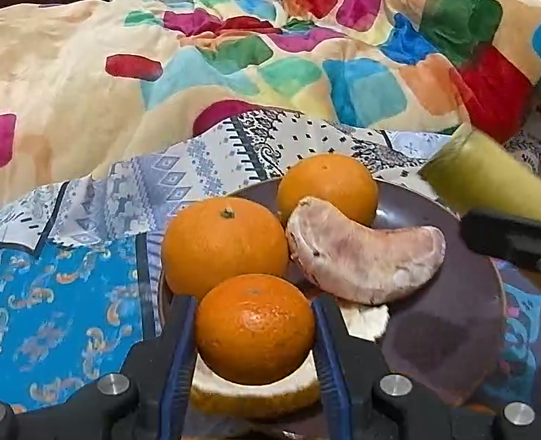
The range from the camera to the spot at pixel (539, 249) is 4.7 in.
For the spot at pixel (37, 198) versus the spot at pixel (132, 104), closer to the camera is the spot at pixel (37, 198).
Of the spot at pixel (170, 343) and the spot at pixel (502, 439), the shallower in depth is the spot at pixel (502, 439).
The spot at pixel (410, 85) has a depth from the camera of 22.0 in.
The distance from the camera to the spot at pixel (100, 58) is 21.1 in.
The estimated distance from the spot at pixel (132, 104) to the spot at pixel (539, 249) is 18.2 in.
